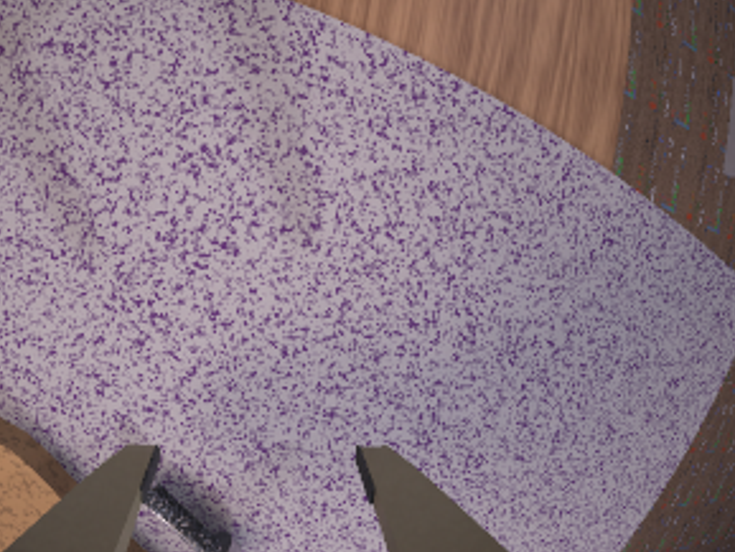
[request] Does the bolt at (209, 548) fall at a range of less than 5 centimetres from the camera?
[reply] no
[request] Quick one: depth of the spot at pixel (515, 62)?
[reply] Depth: 13 centimetres.
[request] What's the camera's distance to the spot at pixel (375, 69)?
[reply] Estimated at 12 centimetres.
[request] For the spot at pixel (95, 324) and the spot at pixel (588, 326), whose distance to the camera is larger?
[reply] The spot at pixel (588, 326) sits farther back.
